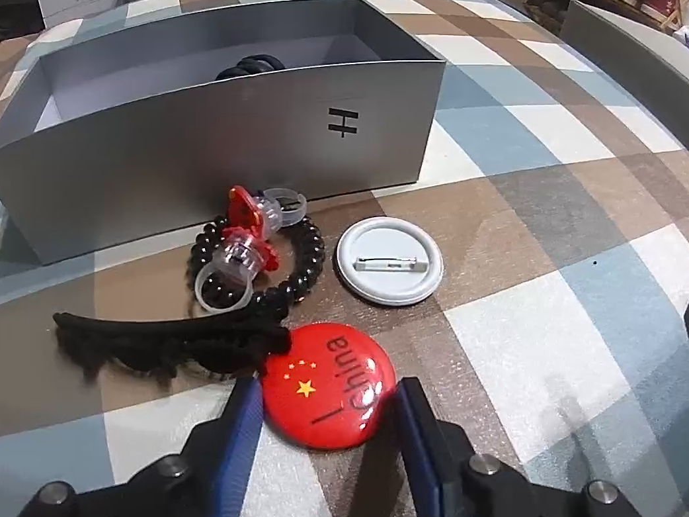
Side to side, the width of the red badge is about 0.04 meters.
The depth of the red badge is 0.12 meters.
